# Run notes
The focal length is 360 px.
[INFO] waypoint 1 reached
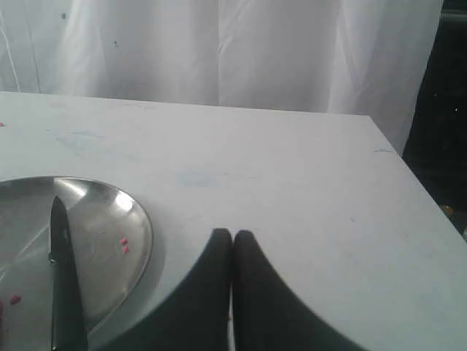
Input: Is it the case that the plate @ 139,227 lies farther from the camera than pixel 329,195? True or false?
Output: false
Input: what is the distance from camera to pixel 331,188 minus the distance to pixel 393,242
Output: around 0.095 meters
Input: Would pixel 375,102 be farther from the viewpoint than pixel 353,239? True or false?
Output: true
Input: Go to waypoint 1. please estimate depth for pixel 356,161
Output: around 0.567 meters
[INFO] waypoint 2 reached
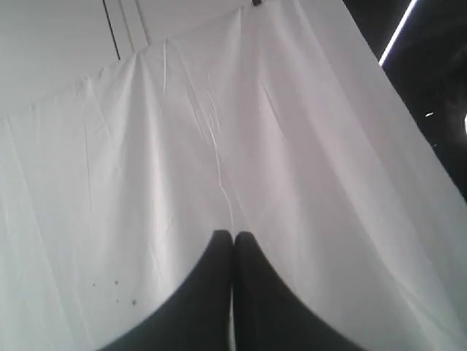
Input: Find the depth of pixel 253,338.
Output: around 0.061 meters
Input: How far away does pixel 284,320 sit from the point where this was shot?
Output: around 0.066 meters
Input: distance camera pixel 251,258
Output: around 0.088 meters
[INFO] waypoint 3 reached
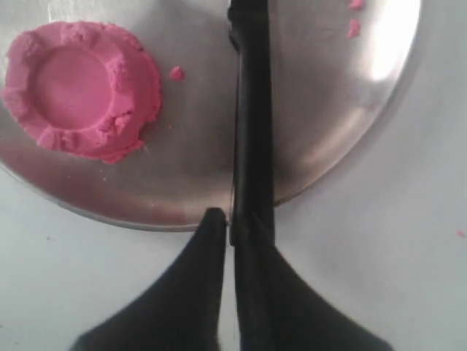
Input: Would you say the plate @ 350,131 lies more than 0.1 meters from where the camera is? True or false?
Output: true
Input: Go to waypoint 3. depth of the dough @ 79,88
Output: around 0.176 meters
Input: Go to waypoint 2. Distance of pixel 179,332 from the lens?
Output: around 0.061 meters
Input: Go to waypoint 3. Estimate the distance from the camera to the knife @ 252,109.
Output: around 0.177 meters
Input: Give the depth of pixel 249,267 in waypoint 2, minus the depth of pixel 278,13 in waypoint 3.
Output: -0.119 meters
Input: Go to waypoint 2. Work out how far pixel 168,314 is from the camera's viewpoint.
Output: around 0.066 meters
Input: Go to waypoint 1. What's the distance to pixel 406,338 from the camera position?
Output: around 0.304 meters
